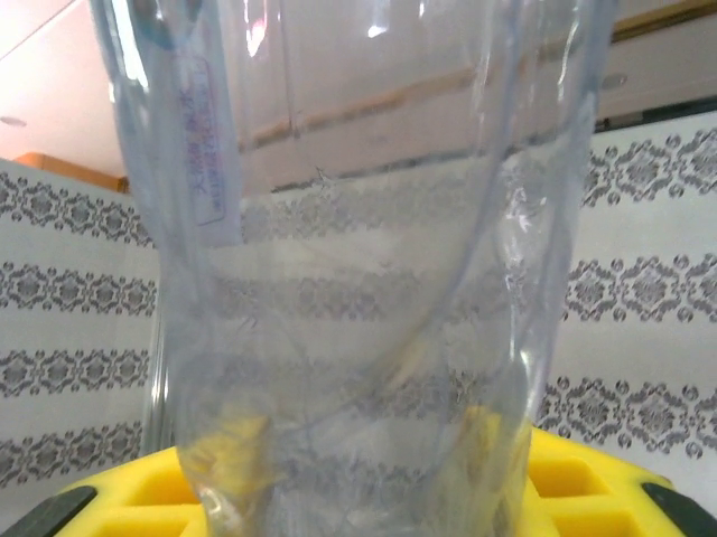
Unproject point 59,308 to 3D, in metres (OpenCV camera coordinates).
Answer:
(-0.499, 0.058, 0.728)

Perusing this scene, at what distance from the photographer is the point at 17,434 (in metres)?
0.67

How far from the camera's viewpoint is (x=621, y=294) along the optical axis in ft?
1.62

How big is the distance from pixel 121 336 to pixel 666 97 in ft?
8.50

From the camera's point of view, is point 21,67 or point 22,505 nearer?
point 22,505

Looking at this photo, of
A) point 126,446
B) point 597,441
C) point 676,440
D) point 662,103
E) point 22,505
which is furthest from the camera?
point 662,103

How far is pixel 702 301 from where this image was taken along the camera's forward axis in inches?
17.73

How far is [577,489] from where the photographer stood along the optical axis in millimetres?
71

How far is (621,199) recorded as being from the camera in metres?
0.51

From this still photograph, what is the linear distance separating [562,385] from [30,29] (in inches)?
101.10

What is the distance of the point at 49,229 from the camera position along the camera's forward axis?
2.367 ft

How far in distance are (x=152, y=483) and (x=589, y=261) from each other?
0.54 m

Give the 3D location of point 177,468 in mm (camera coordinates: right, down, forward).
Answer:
(-29, 31, 70)

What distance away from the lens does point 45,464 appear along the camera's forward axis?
2.297 feet

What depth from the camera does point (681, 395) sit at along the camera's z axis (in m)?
0.45

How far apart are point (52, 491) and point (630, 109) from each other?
2808 mm

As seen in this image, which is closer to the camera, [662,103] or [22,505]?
[22,505]
